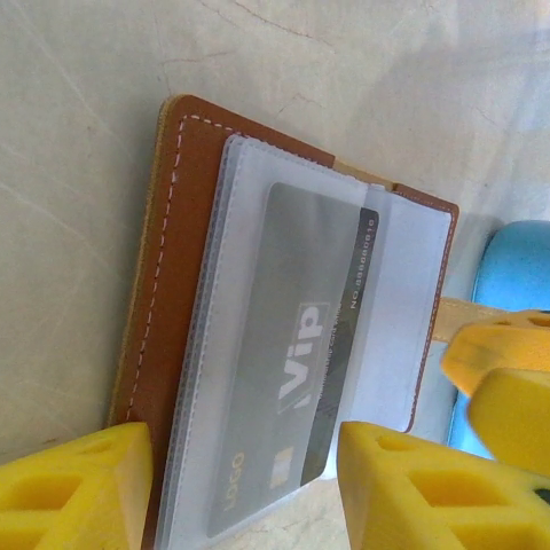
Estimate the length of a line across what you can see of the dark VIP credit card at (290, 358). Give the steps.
True size ≈ 8.5 cm
Edge pixels: (258, 509), (326, 197)
Size in the image = sqrt((326 - 258)^2 + (509 - 197)^2) = 319 px
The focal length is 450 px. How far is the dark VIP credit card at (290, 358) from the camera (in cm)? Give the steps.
Depth = focal length * true size / size in the image = 450 * 8.5 / 319 = 12.0 cm
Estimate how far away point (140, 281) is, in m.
0.084
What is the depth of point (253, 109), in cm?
10.4
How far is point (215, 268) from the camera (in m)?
0.091
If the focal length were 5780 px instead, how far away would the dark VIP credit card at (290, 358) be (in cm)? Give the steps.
Depth = focal length * true size / size in the image = 5780 * 8.5 / 319 = 154.0 cm
